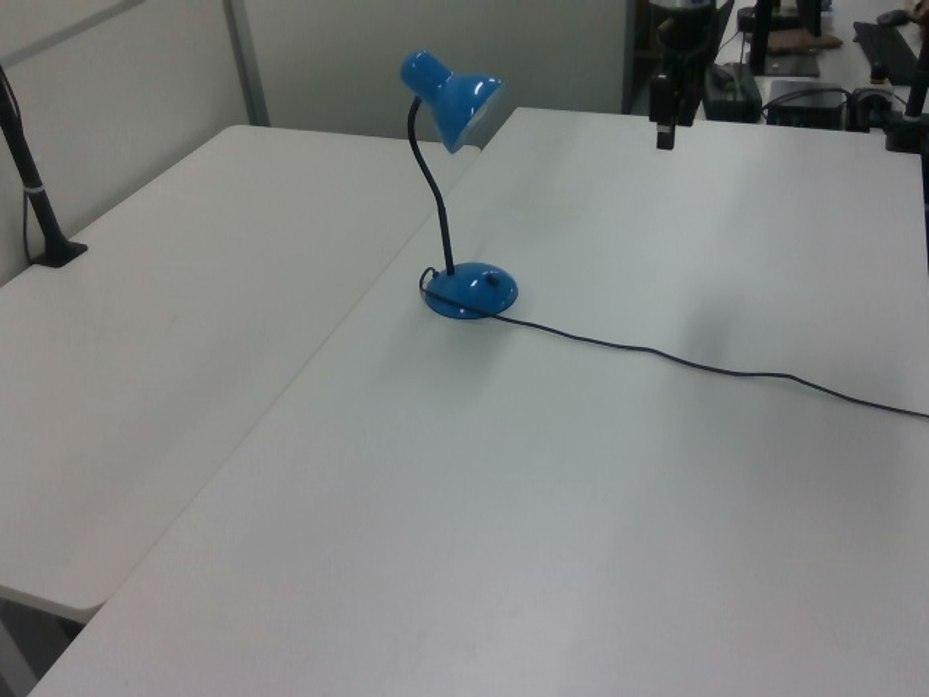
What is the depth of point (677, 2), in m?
1.014
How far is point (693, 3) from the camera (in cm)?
101.2
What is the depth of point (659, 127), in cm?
110.7
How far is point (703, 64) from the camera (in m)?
1.143
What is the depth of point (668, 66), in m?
1.068
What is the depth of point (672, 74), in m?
1.071
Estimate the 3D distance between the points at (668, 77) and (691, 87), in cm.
10.0
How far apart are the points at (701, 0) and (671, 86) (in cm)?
9.9
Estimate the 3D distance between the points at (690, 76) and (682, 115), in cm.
9.5
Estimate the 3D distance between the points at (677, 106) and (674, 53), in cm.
6.6
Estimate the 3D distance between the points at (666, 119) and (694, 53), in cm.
8.2
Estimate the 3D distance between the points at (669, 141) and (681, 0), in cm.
17.4
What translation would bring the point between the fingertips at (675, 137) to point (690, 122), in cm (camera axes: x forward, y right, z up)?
1.7, 2.3, 2.3
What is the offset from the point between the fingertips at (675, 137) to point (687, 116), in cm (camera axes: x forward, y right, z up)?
1.5, 1.9, 3.0
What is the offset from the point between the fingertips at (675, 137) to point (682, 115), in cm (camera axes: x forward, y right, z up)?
1.7, 1.4, 3.3
